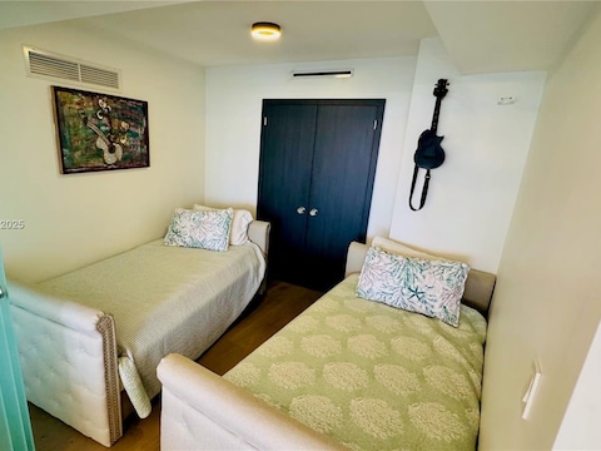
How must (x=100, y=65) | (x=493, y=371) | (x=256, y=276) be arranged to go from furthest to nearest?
(x=256, y=276) → (x=100, y=65) → (x=493, y=371)

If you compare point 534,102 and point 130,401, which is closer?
point 130,401

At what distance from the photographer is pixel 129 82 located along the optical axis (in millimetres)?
2378

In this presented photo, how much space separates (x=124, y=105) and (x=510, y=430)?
2782 mm

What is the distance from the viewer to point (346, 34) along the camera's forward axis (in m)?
2.12

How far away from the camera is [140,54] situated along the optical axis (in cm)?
244

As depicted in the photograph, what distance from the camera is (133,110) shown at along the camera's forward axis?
2430 millimetres

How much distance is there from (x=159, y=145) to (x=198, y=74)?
88 cm

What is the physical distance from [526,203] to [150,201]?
2.67 metres

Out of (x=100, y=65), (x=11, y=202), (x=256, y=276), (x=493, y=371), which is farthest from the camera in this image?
(x=256, y=276)

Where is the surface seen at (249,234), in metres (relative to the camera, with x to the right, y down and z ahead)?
(-0.49, 0.09, 3.00)

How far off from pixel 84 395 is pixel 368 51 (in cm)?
282

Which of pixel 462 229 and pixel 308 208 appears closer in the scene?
pixel 462 229

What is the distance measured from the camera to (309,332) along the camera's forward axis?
68.2 inches

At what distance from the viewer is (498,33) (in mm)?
1362

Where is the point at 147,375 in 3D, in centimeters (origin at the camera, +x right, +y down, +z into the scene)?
(-82, 80, 165)

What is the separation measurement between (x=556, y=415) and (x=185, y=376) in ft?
3.17

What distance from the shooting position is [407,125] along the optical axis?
2.37 m

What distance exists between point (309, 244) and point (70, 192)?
2.09 metres

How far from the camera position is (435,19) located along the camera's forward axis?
48.7 inches

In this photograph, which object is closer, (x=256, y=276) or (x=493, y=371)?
(x=493, y=371)

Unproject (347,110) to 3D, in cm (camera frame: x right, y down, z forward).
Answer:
(39, -99, 285)

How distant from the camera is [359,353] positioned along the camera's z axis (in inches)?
63.3
